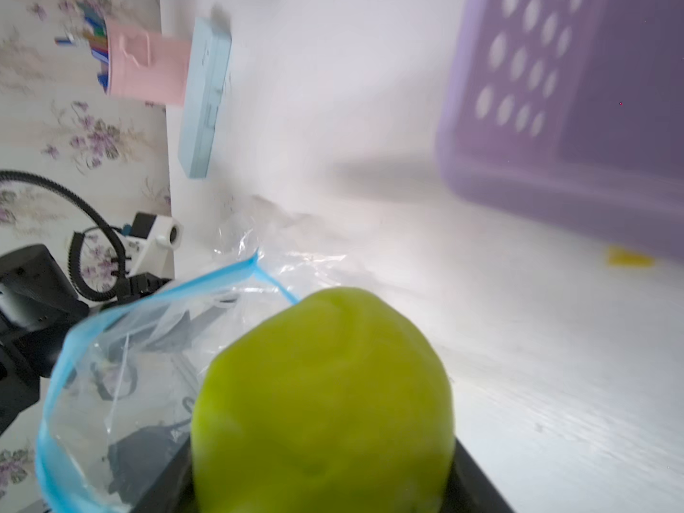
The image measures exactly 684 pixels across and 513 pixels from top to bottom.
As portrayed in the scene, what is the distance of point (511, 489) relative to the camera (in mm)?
188

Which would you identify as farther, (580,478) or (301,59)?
(301,59)

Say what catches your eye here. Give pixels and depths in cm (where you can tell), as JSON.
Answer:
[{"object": "purple perforated basket", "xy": [605, 113], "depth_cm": 14.1}, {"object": "green pear", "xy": [326, 412]}]

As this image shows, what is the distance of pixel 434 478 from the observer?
70 millimetres

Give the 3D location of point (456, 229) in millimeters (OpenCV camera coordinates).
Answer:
(66, -15, 195)

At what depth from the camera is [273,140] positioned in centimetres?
32.9

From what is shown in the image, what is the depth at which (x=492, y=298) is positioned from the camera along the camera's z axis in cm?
18.4

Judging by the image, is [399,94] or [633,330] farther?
[399,94]

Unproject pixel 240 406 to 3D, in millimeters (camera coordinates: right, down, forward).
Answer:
(-21, 28, 65)

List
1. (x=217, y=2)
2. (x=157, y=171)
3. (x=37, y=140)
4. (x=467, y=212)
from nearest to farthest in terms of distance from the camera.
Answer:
(x=467, y=212)
(x=217, y=2)
(x=37, y=140)
(x=157, y=171)

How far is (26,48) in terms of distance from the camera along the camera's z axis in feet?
1.609

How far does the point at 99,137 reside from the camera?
583 mm

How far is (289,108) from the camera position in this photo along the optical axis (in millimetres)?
303

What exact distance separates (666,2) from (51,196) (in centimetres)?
78.1

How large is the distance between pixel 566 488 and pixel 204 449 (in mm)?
185

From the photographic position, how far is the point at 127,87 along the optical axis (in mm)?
424

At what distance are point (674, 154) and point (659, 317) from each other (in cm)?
5.9

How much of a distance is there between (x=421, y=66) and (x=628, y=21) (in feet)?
0.314
